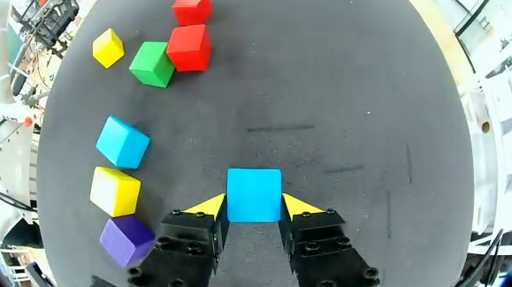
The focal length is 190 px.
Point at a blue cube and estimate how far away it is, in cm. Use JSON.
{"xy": [255, 192], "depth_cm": 9.6}
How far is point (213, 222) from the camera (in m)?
0.073
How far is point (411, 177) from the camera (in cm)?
13.0
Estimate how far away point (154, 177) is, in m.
0.130
